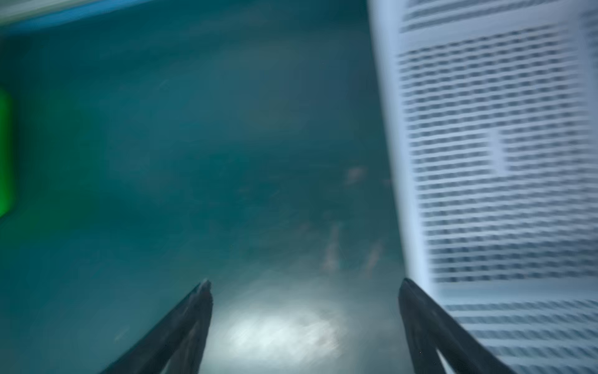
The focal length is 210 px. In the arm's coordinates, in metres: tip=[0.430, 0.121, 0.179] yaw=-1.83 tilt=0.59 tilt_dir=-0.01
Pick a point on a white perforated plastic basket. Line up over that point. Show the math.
White perforated plastic basket: pixel (485, 130)
Where the gripper would land: (320, 233)
Error right in the image ≈ 0.189 m
Error up in the image ≈ 0.111 m
Image right, in the arm's axes = (cos(yaw), sin(yaw)) = (cos(-1.83), sin(-1.83)) = (-0.256, -0.967)
Image up, in the arm's axes = (-sin(yaw), cos(yaw)) = (0.967, -0.256)
Move = error right * image right + error up * image up = 0.189 * (-0.256, -0.967) + 0.111 * (0.967, -0.256) = (0.059, -0.211) m
New position = tip + move = (0.430, 0.121) + (0.059, -0.211) = (0.489, -0.090) m
Length of the move = sqrt(0.059^2 + (-0.211)^2) = 0.219 m
Lined up before moving (within 0.02 m)? 0.219 >= 0.02, so no
